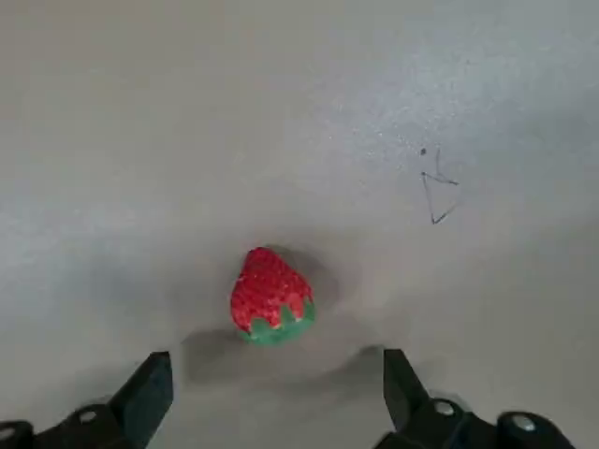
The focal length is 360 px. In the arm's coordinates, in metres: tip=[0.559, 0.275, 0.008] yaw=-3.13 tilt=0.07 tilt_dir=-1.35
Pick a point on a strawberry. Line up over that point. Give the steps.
Strawberry: pixel (271, 296)
Where the gripper would land: (280, 352)
Offset right in the picture ≈ -0.002 m
Offset up in the picture ≈ 0.029 m
Picture right, in the arm's axes = (cos(yaw), sin(yaw)) = (cos(-3.13), sin(-3.13)) = (-1.000, -0.012)
Picture up, in the arm's axes = (-sin(yaw), cos(yaw)) = (0.012, -1.000)
Move = offset right * picture right + offset up * picture up = -0.002 * (-1.000, -0.012) + 0.029 * (0.012, -1.000) = (0.002, -0.029) m
New position = tip + move = (0.559, 0.275) + (0.002, -0.029) = (0.561, 0.246) m
Distance to move = sqrt(0.002^2 + (-0.029)^2) = 0.029 m
Lined up before the move (within 0.02 m)? 0.029 >= 0.02, so no
